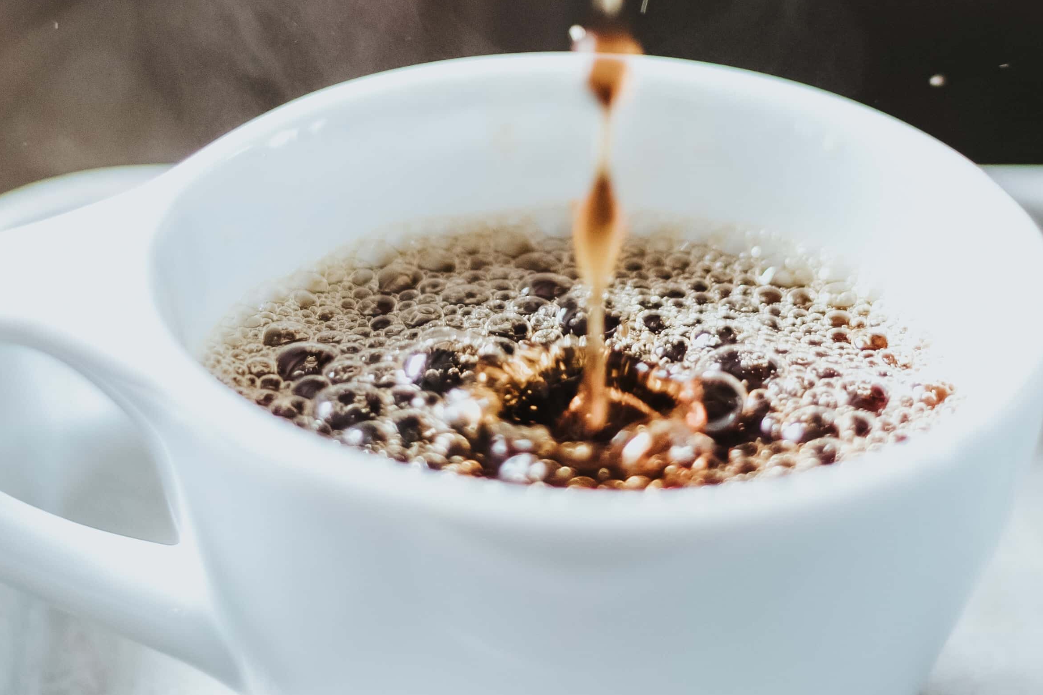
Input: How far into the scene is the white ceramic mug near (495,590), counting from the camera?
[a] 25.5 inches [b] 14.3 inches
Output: b
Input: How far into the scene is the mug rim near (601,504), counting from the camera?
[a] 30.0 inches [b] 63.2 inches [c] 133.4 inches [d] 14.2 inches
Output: d
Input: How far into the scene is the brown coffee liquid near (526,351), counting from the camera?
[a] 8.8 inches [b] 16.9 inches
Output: b
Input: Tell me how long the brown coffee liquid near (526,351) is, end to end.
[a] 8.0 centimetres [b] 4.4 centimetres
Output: a
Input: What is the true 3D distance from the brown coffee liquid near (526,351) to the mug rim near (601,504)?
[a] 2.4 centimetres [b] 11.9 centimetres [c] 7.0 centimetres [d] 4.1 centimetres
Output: c
